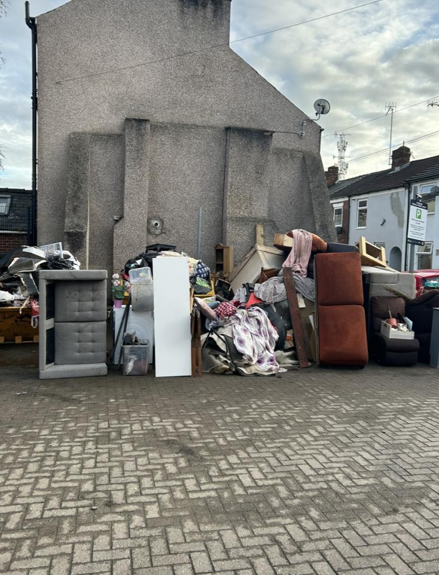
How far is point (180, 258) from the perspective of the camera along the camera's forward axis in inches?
268

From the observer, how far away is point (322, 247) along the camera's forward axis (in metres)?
7.94

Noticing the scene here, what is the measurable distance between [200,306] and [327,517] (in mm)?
3916

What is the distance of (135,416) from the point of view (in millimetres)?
4792

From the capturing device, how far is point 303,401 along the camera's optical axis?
5.47 metres

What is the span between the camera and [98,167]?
36.3ft

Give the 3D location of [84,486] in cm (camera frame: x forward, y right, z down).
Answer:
(336, -96, 142)

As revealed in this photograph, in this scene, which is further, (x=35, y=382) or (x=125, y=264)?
(x=125, y=264)

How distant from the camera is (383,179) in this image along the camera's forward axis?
27.6 m

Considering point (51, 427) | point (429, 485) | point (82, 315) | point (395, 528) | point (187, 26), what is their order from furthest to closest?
point (187, 26), point (82, 315), point (51, 427), point (429, 485), point (395, 528)

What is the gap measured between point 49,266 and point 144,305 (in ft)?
7.51

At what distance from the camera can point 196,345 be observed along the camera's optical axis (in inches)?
255

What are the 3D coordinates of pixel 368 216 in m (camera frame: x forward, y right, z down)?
(27.56, 8.90, -4.25)

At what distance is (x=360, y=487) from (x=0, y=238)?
1209 centimetres

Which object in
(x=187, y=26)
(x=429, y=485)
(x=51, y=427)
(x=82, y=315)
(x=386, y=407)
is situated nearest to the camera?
(x=429, y=485)

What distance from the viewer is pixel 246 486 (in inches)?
135

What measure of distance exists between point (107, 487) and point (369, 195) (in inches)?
1055

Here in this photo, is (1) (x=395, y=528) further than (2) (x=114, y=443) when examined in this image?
No

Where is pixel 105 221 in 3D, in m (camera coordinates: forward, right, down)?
(11.09, -2.74, -1.60)

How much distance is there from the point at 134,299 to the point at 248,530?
4.37 metres

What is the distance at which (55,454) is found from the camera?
152 inches

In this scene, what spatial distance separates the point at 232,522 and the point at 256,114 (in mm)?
11008
